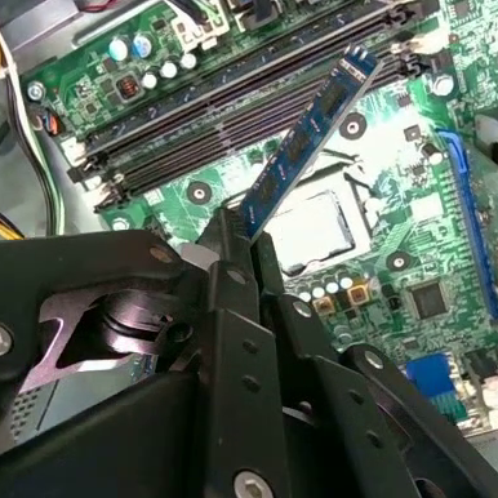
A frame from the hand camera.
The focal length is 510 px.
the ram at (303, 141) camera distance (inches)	5.9
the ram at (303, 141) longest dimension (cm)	5.9
